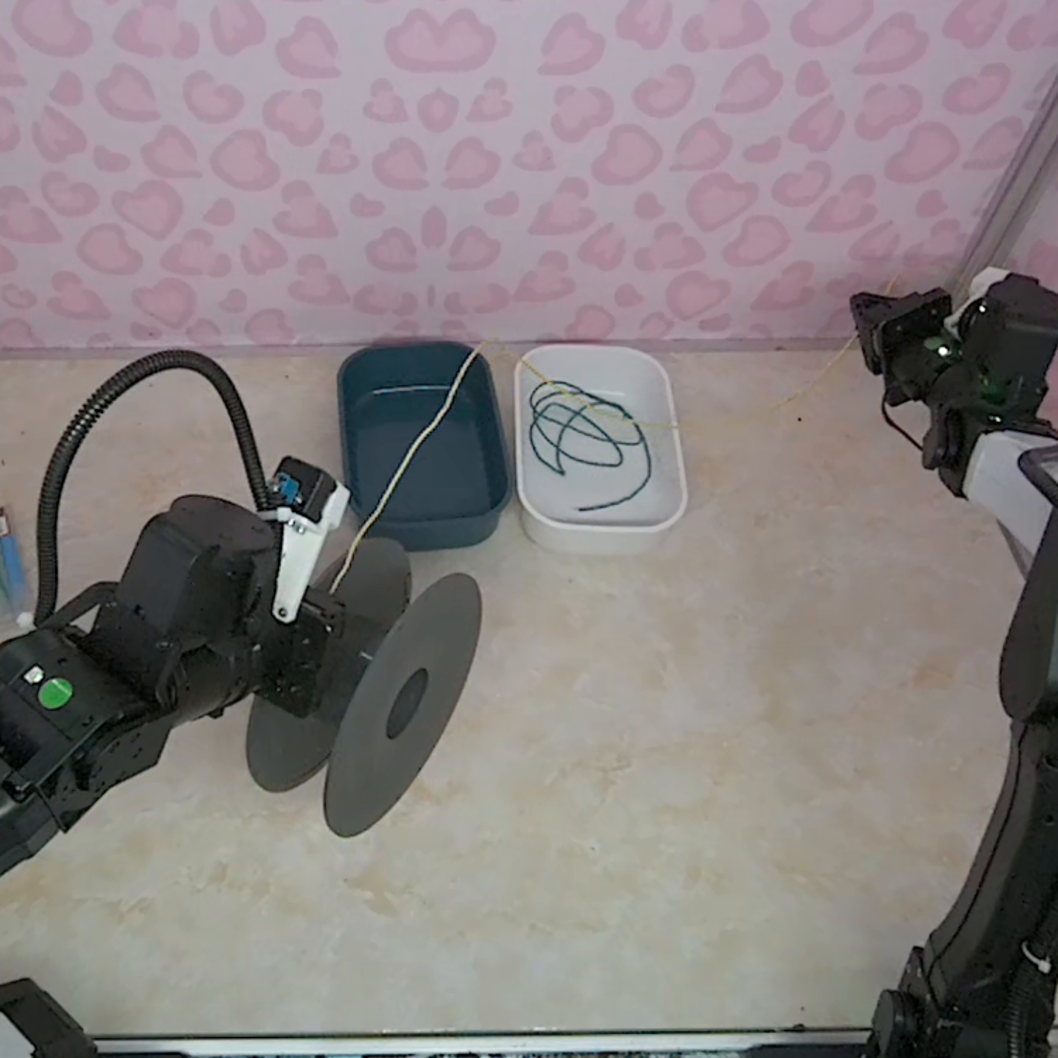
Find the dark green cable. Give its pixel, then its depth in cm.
(642, 432), 115.0 cm
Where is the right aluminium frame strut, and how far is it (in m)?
(1023, 195), 1.078 m
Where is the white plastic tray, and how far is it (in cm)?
(600, 456), 112.0 cm
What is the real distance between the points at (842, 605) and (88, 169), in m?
0.87
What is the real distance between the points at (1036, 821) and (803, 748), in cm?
32.9
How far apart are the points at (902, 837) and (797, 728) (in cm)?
11.5
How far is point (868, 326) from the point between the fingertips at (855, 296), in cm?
10.0
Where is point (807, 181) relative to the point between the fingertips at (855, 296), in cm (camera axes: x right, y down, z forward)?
-0.6, -13.4, 9.9
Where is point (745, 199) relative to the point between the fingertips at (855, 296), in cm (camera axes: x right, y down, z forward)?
-6.5, -11.9, 11.4
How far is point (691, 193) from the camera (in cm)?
111.2
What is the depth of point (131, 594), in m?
0.53
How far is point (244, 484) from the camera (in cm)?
60.8
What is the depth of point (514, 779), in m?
0.91
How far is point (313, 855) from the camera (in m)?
0.87
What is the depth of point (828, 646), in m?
0.99
